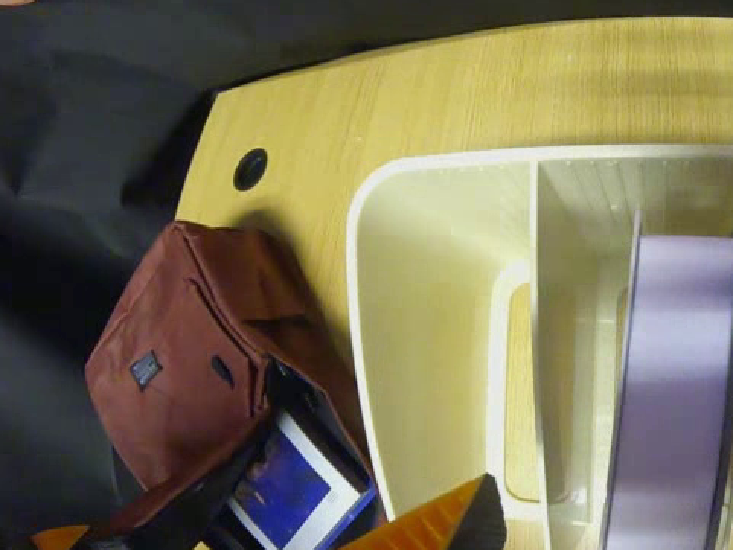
1. How far off is the spot at x=288, y=453 from whoever took this picture? (Unit: centimetres) Number only.
40.4
2. Can you tell if the spot at x=491, y=211 is closer to the camera than the upright grey-edged book at x=665, y=439? Write 1 for yes and 0 for no.
0
3. Measure the upright grey-edged book at x=665, y=439 to the spot at x=732, y=188, straight line. (Unit: centimetres) Number only.
13.0
4. What distance is the spot at x=732, y=188 from the camera at? (Unit: centimetres) Number only.
15.1
5. Length of the straight line joining the spot at x=491, y=211 and the spot at x=528, y=104? (Unit: centimetres) Number only.
21.2
6. Find the depth of the spot at x=326, y=448. (Unit: centimetres) Number only.
38.5
7. Depth of the spot at x=558, y=79 from the viewer? (Unit: centimetres) Number only.
37.4
8. Based on this photo, what's the distance between the spot at x=326, y=448 and the spot at x=558, y=79? (Unit: centimetres) Number only.
40.3
